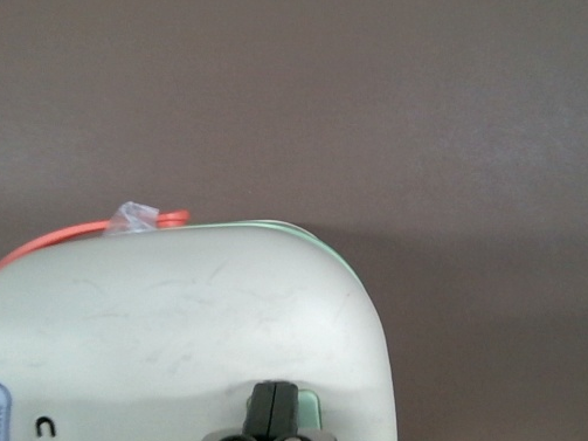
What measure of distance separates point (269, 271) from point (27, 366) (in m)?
0.098

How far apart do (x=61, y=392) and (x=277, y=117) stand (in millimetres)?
242

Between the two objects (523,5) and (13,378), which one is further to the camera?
(523,5)

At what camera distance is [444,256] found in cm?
35.2

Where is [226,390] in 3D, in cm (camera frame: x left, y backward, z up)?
(2.6, -16.9, -6.4)

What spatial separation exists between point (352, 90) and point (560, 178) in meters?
0.179

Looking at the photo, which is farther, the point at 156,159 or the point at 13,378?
the point at 156,159

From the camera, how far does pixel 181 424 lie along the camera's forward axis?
0.555ft

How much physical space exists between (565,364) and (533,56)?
0.812 ft

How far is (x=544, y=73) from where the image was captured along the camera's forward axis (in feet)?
1.140

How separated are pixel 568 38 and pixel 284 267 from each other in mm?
319

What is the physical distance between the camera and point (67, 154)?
34.9cm

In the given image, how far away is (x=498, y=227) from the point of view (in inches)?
13.83

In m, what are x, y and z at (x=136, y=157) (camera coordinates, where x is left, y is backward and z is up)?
(0.120, -0.350, 0.048)

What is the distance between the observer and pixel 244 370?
169 mm

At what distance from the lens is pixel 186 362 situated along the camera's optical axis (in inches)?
6.64

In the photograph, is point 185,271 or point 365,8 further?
point 365,8

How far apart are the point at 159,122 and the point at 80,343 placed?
21.8cm

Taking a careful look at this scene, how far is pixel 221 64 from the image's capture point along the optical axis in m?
0.348

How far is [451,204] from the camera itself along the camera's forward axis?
35.1cm

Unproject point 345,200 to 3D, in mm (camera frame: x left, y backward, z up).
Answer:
(-40, -351, 15)
